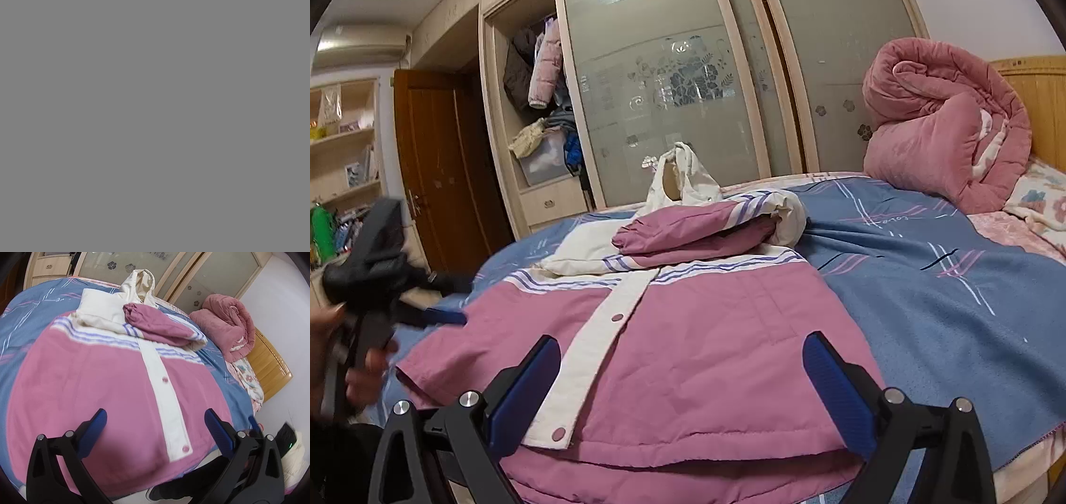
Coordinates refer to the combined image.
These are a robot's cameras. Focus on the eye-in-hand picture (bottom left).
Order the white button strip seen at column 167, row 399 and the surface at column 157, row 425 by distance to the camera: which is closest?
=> The surface at column 157, row 425
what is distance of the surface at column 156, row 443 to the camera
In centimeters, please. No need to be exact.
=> 17 cm
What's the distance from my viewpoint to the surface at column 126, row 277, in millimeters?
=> 728 mm
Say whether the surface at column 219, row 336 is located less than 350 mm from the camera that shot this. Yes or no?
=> No
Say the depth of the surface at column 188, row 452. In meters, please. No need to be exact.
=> 0.19 m
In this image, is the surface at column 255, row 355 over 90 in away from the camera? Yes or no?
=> No
